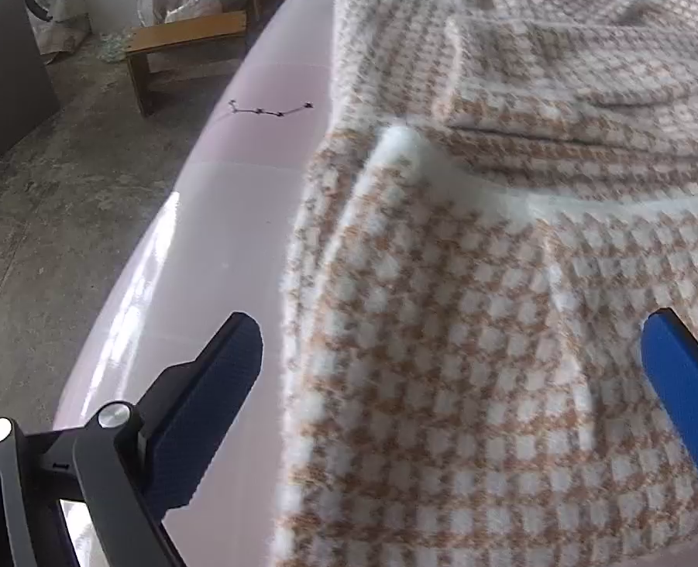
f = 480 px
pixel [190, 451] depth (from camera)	3.3 inches
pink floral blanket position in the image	pink floral blanket not visible
